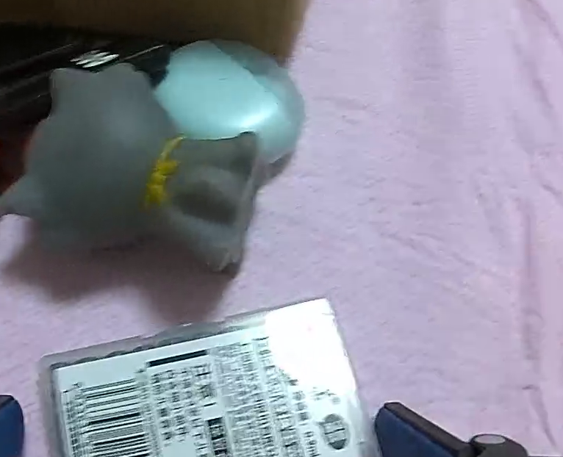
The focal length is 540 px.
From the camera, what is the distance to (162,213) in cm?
13.9

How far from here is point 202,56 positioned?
0.185m

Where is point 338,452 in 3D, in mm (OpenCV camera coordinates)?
(17, 62, 144)

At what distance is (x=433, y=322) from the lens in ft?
0.546

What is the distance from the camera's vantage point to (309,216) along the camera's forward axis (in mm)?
181

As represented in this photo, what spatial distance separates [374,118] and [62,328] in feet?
0.442

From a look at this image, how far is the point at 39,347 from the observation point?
0.492ft

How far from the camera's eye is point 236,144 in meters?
0.137

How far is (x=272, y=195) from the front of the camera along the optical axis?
0.184 metres

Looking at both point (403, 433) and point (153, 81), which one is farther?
point (153, 81)

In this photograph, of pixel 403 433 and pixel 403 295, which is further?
pixel 403 295

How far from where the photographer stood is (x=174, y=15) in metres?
0.194

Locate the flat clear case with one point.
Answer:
[219, 435]

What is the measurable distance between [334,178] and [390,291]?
0.044 m

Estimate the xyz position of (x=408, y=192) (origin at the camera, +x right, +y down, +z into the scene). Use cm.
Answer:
(4.5, -1.3, 19.0)

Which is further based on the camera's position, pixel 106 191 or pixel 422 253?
pixel 422 253

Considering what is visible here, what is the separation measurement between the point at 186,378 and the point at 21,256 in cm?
6.8

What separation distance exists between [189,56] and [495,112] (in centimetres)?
12.5
